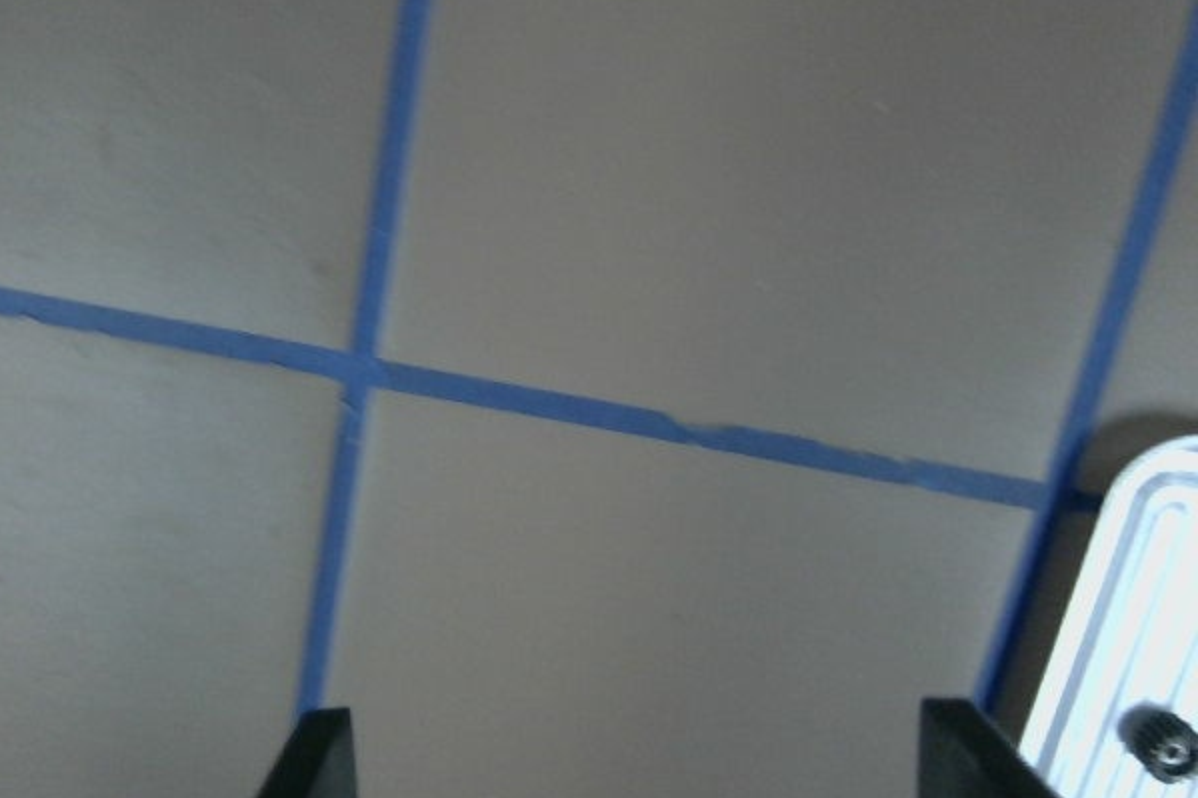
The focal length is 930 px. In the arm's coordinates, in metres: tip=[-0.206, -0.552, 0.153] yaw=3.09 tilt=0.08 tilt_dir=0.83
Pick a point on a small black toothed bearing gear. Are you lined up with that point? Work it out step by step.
Small black toothed bearing gear: at (1155, 735)
Where the gripper would land: (622, 476)
Error right in the picture ≈ 0.186 m
Error up in the picture ≈ -0.096 m
Picture right, in the arm's axes = (cos(yaw), sin(yaw)) = (cos(3.09), sin(3.09)) = (-0.999, 0.052)
Picture up, in the arm's axes = (-sin(yaw), cos(yaw)) = (-0.052, -0.999)
Move = error right × picture right + error up × picture up = 0.186 × (-0.999, 0.052) + (-0.096) × (-0.052, -0.999) = (-0.181, 0.106) m
Target = tip + move = (-0.206, -0.552) + (-0.181, 0.106) = (-0.387, -0.446) m
Distance to move = √((-0.181)² + 0.106²) = 0.210 m
Lined up (within 0.02 m)? 0.210 ≥ 0.02, so no
